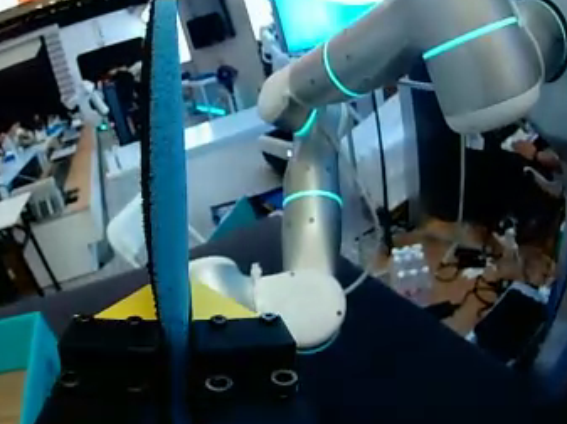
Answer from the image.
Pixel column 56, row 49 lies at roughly 4.7 m from the camera.
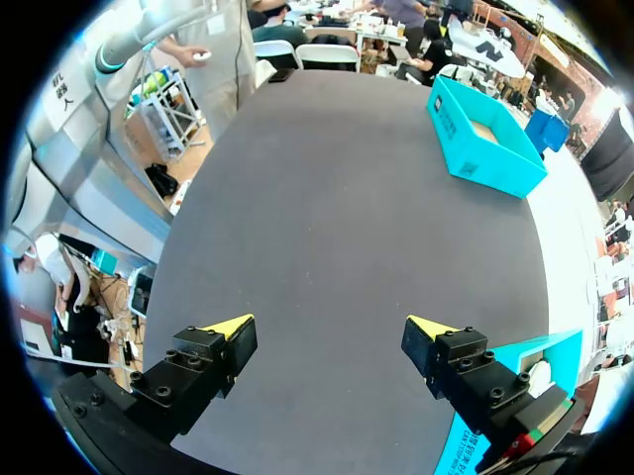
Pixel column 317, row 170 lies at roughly 0.4 m from the camera.
